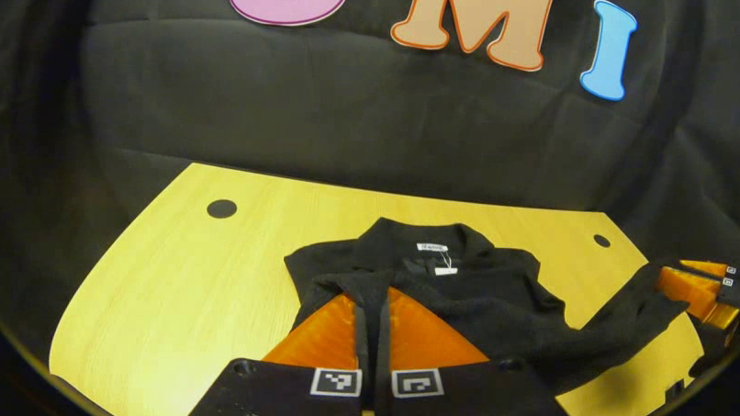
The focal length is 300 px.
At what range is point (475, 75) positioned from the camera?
507mm

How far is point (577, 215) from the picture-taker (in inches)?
25.18

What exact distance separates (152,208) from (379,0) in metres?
0.600

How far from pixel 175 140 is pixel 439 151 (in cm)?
63.5

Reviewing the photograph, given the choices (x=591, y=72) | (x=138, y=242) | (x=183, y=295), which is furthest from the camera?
(x=591, y=72)

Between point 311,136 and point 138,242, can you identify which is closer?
point 138,242

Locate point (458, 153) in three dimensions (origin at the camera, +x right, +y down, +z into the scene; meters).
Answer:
(0.198, -0.133, 0.616)

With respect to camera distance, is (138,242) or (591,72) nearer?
(138,242)

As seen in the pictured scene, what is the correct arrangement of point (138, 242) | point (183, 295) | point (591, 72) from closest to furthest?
point (183, 295)
point (138, 242)
point (591, 72)

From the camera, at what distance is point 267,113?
559 millimetres

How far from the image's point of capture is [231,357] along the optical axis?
0.247m

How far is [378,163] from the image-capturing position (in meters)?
0.630

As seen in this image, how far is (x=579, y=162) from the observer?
24.40 inches

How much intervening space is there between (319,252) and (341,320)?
29.5cm

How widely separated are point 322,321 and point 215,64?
626 millimetres

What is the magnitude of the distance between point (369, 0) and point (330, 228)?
1.590 ft

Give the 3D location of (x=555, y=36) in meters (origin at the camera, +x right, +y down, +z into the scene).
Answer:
(0.409, -0.406, 0.434)

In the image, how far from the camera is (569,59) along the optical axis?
1.516 ft

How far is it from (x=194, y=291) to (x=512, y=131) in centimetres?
68.1

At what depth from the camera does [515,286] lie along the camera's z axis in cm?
37.9

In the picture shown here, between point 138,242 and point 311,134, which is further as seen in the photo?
point 311,134

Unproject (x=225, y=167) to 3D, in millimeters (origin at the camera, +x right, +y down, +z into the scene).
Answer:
(-338, -96, 615)

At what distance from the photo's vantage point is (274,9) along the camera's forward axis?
428 mm
